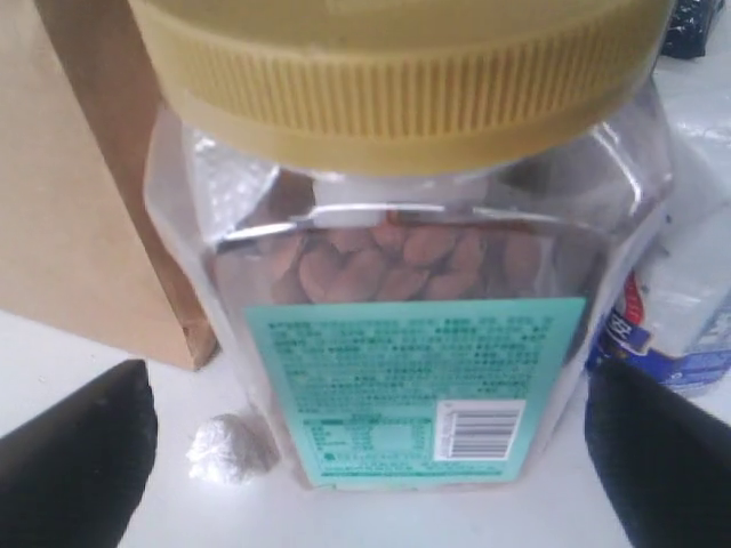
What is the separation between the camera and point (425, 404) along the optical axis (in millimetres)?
133

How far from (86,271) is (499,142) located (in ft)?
0.51

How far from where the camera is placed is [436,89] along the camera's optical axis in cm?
7.2

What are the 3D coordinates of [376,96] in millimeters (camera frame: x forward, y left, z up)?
(73, -2, 20)

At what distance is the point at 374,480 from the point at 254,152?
121mm

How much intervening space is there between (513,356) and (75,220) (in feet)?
0.42

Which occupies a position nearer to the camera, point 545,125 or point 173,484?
point 545,125

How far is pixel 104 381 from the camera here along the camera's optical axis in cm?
10.2

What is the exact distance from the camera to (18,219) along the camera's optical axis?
17.5 centimetres

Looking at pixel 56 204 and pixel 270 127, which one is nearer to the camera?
pixel 270 127

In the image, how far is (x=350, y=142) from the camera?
0.08 meters

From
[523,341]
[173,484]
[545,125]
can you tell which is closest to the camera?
[545,125]

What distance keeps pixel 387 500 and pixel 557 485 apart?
5.5cm

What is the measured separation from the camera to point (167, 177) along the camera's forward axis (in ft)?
0.34

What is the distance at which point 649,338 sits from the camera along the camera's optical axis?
0.17 m

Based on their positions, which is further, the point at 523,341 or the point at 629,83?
the point at 523,341

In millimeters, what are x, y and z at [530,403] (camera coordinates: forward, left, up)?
(132, -39, -36)

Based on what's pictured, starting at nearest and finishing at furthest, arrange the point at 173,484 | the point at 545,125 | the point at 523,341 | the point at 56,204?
the point at 545,125 < the point at 523,341 < the point at 56,204 < the point at 173,484

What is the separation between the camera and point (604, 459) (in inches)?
4.39

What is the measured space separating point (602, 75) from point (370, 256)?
44 millimetres

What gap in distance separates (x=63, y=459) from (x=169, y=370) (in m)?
0.14

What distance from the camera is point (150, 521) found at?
0.19 metres

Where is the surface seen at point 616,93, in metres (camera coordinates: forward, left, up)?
(0.084, -0.037, 0.023)
